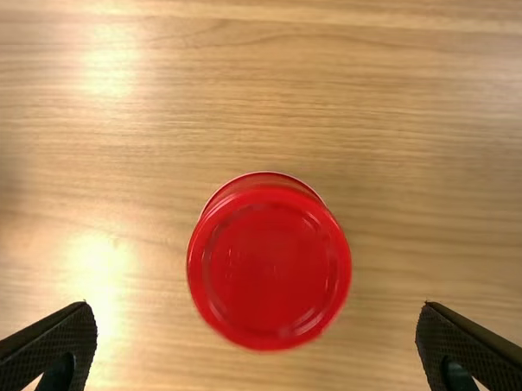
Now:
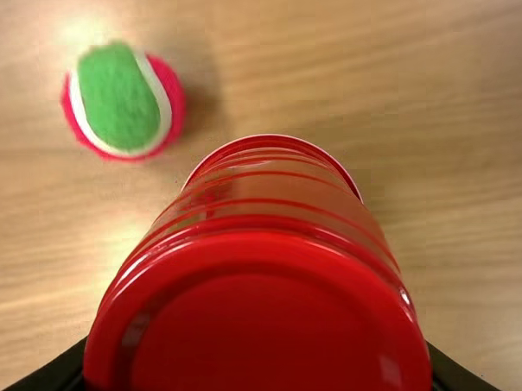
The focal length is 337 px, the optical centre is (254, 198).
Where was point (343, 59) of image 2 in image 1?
[448, 243]
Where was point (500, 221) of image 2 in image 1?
out of view
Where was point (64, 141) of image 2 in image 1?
[164, 236]
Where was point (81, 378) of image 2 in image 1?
on the gripper
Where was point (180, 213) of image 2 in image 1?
moved
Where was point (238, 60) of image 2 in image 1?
[356, 215]
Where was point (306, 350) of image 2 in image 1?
moved
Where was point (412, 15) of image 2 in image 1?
[514, 225]
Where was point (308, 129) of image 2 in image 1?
[402, 296]
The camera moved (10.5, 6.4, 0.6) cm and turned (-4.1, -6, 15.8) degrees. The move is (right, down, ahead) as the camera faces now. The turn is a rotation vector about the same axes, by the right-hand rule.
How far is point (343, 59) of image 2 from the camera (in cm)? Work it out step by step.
Same point in image 1: (448, 243)
Lens distortion: small
With the camera's turn undone = (448, 243) rotated by (4.1, 6, -15.8) degrees = (500, 158)
Parallax in x = 500 − 343 = 157 px
Pixels from centre = 500 − 254 = 246 px
Depth = (focal length × move right − pixels from centre × move ahead) ÷ parallax = (337 × 10.5 − 246 × 0.6) ÷ 157 = (3538.5 − 147.6) ÷ 157 = 3390.9 ÷ 157 = 21.6 cm
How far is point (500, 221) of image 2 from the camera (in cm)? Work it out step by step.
Same point in image 1: out of view, so can't triangulate
Estimated depth ≈ 20.9 cm
